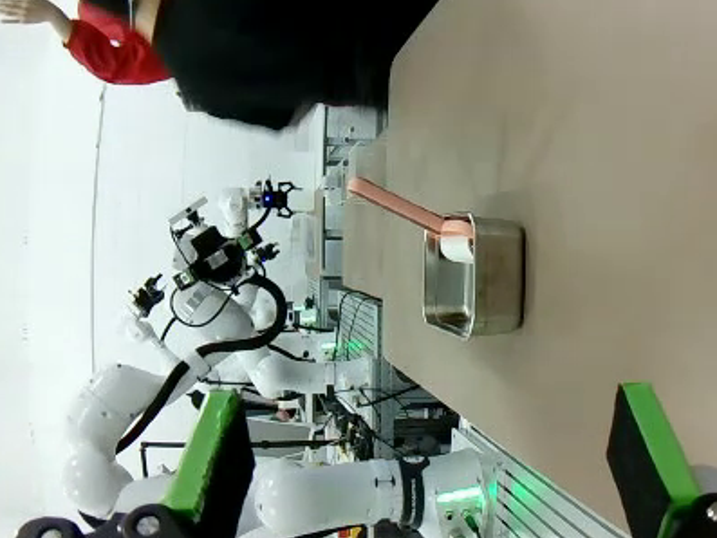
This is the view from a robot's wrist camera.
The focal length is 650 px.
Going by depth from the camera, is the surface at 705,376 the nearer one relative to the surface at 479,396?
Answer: yes
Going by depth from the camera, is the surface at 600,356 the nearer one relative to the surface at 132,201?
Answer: yes
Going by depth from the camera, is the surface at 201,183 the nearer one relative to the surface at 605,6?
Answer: no
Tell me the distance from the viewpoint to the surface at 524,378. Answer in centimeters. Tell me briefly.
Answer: Depth: 61.7 centimetres.
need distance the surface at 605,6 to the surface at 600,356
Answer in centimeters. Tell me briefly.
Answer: It's about 28.0 centimetres.
